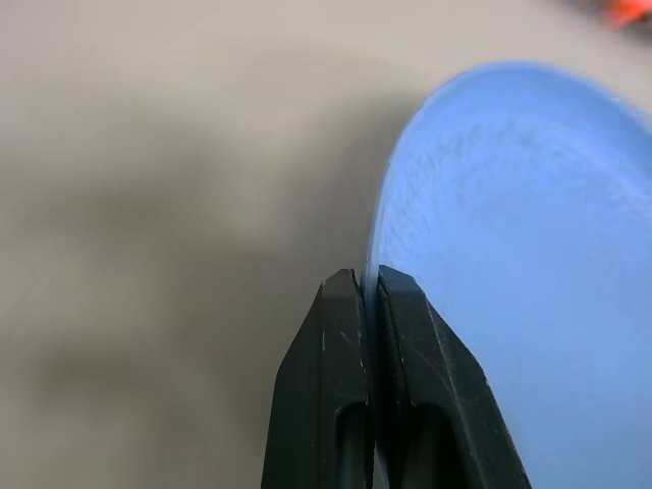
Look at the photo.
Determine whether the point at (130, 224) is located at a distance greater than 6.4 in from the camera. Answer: nope
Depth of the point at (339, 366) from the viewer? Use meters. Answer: approximately 0.064 m
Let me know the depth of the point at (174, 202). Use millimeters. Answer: approximately 131 mm
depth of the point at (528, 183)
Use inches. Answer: approximately 6.5 in
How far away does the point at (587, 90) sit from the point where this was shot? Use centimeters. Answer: approximately 16.3 cm
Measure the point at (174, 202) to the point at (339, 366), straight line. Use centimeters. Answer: approximately 9.1 cm
